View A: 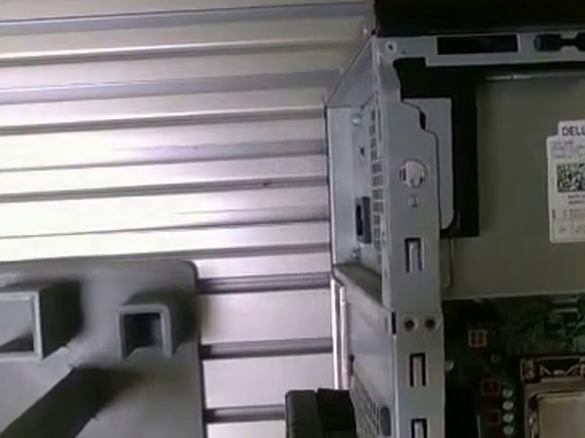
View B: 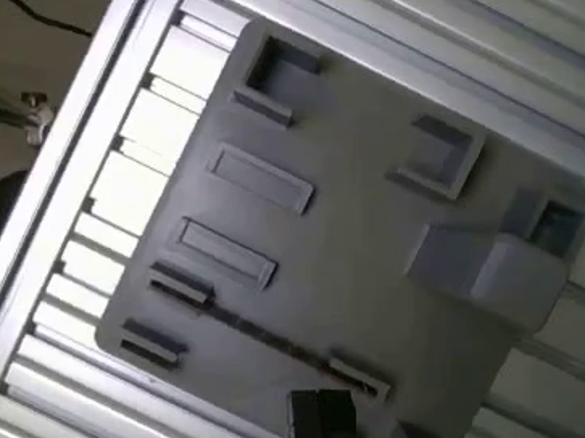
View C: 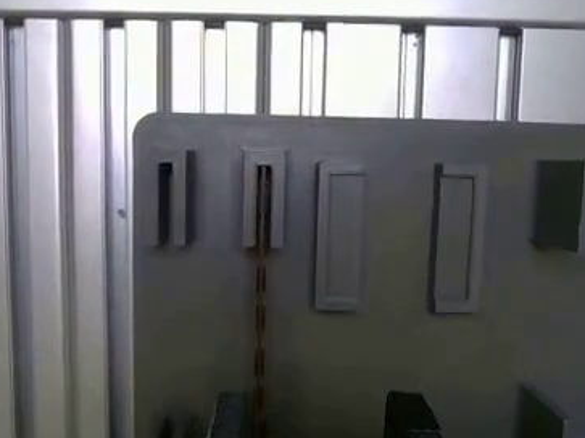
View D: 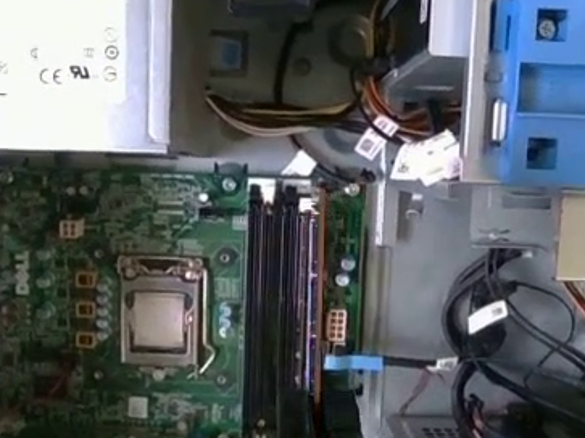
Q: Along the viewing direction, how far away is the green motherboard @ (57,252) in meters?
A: 0.374m
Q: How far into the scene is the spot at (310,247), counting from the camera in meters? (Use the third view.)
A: 0.253m
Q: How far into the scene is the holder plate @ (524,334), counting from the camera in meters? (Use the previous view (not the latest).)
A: 0.263m
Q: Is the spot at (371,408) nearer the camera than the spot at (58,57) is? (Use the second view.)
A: yep
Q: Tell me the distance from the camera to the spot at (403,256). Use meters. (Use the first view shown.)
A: 0.209m
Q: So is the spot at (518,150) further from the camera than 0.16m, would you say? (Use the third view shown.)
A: yep
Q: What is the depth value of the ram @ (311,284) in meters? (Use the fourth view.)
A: 0.367m
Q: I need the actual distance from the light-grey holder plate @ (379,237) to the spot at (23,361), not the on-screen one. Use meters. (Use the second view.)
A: 0.219m
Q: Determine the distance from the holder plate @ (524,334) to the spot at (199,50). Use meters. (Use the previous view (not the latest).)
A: 0.175m
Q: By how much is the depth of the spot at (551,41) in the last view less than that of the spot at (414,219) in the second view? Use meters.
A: 0.141m
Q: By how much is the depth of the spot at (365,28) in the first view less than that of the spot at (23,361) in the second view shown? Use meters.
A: 0.138m
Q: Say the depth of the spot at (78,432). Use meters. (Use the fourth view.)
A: 0.371m
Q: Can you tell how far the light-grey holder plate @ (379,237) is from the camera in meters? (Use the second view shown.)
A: 0.360m
